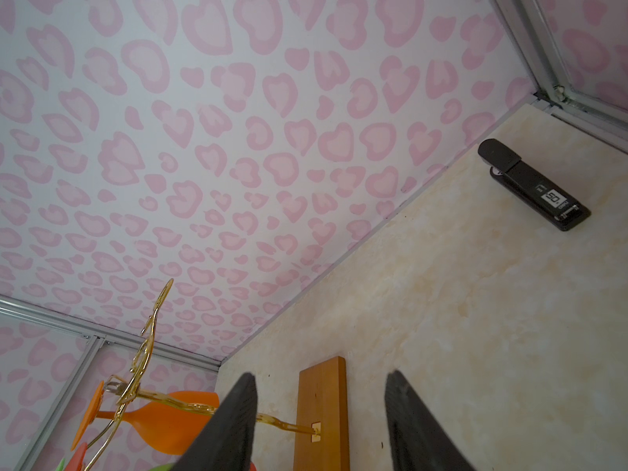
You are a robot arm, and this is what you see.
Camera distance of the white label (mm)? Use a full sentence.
The distance between the camera and the white label comes out to 307 mm.
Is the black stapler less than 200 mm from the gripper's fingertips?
No
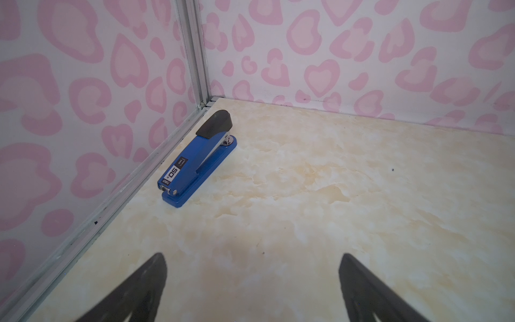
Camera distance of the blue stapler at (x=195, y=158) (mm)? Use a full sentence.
The distance between the camera and the blue stapler at (x=195, y=158) comes out to 242 mm.
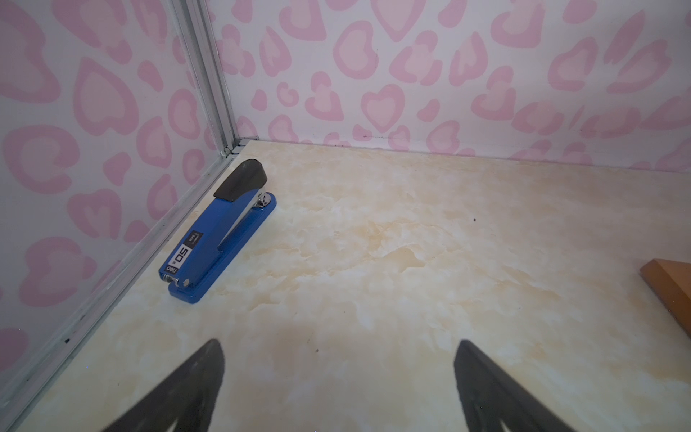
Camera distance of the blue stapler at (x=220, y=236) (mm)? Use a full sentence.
The distance between the camera and the blue stapler at (x=220, y=236) comes out to 239 mm.
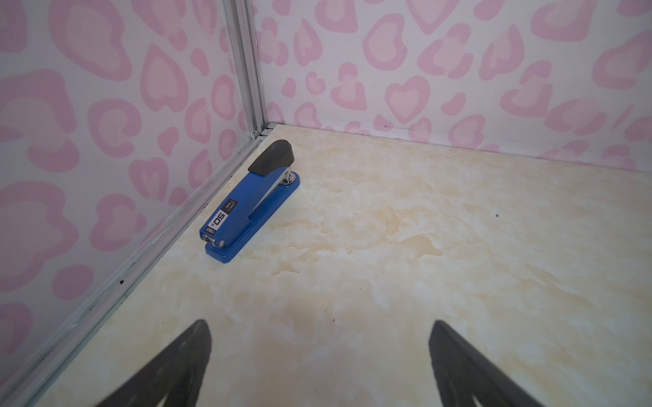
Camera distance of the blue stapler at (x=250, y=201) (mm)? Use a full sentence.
The distance between the camera and the blue stapler at (x=250, y=201) comes out to 247 mm.
